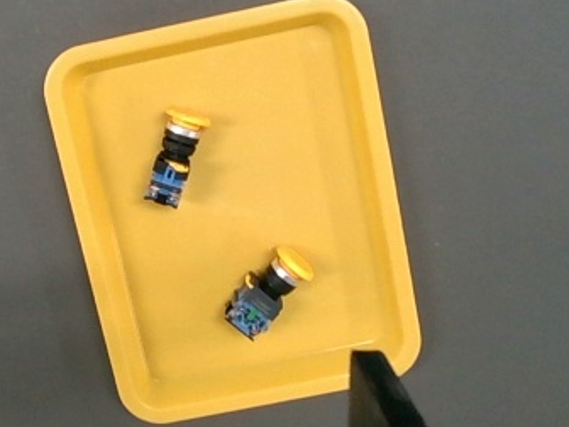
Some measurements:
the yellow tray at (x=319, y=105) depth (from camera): 0.56 metres
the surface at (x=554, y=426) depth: 0.66 metres
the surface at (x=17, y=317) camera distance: 0.58 metres
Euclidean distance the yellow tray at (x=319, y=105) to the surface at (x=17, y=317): 0.33 metres
